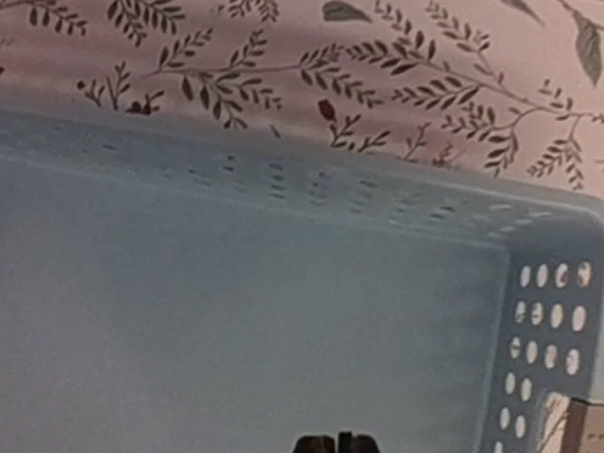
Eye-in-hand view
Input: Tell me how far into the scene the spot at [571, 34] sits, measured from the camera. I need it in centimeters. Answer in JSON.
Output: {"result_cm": 26.2}
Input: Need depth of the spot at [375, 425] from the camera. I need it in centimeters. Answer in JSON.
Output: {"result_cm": 24.7}
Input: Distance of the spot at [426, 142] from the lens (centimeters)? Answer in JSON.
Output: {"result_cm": 25.8}
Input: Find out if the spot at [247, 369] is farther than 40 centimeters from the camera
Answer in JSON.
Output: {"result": false}
